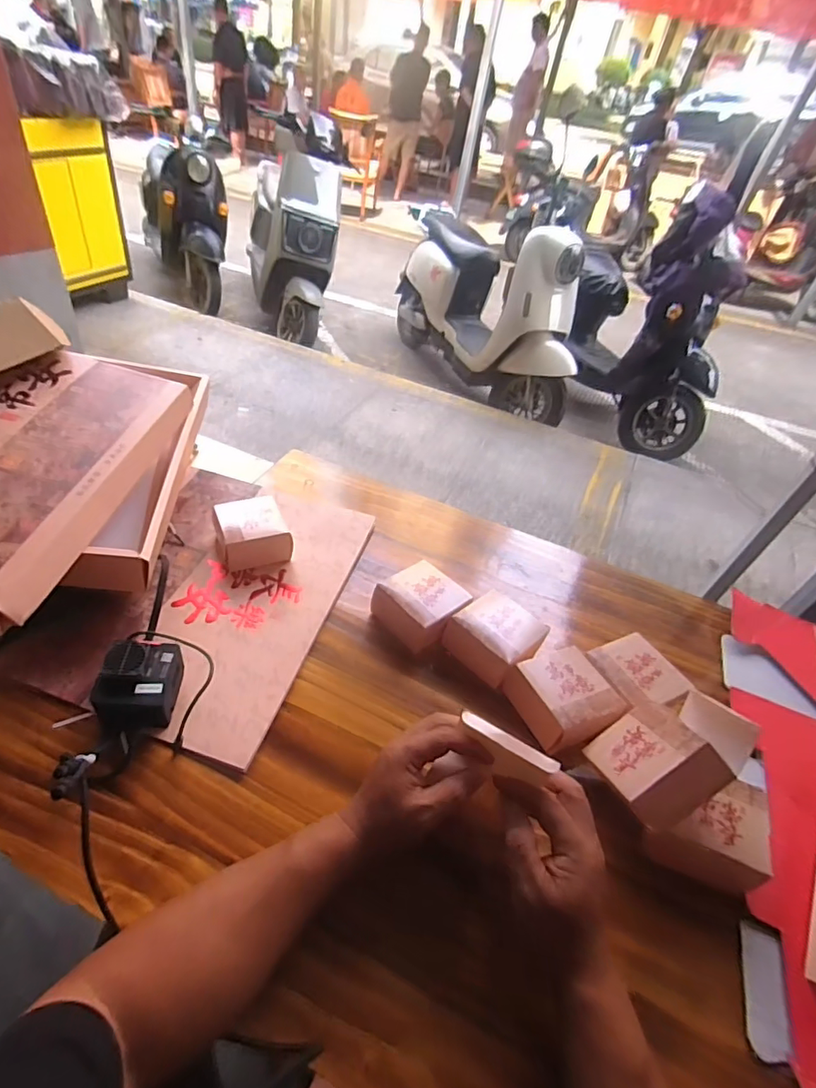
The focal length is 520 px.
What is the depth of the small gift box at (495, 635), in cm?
60.9
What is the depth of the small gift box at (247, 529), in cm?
69.6
